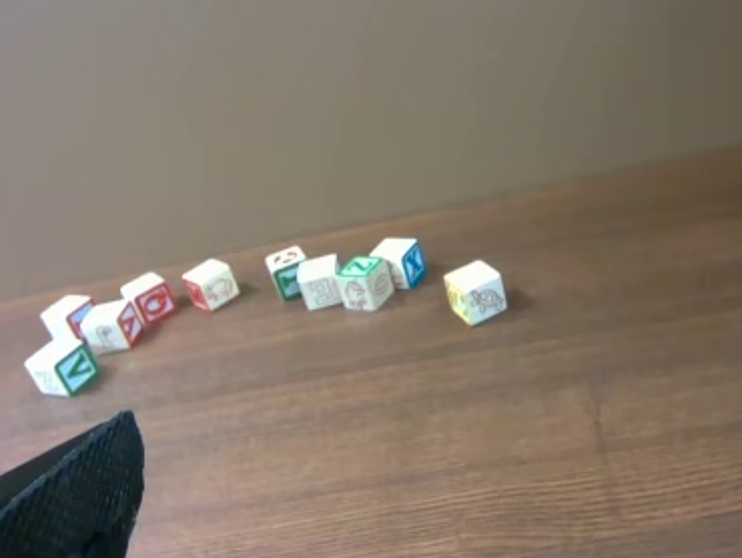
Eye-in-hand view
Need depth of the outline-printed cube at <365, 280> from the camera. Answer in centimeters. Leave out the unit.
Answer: 48.6
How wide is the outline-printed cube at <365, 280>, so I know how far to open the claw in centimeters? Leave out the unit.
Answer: 4.1
